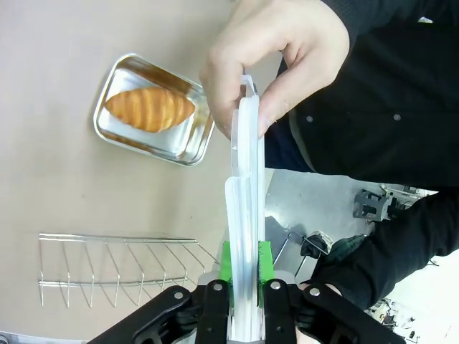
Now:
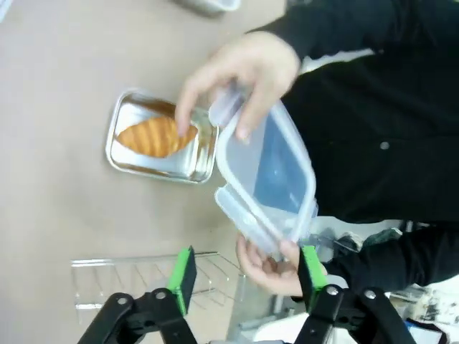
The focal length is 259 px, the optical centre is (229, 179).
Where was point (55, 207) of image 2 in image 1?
[29, 172]
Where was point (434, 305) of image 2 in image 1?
[392, 317]
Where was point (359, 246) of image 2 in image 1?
[329, 247]
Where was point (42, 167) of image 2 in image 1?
[20, 126]
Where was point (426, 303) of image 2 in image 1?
[384, 313]
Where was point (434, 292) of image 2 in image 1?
[393, 304]
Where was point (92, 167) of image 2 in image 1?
[74, 132]
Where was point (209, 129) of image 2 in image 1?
[207, 109]
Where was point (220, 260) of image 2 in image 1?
[197, 248]
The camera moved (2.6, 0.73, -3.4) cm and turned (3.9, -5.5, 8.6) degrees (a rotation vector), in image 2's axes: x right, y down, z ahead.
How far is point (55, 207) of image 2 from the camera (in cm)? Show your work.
In image 1: (29, 172)
Lens distortion: too large to triangulate
Depth by eye ≈ 35.7 cm
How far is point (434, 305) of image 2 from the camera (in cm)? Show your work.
In image 1: (392, 317)
Lens distortion: too large to triangulate
Depth by eye ≈ 277.7 cm
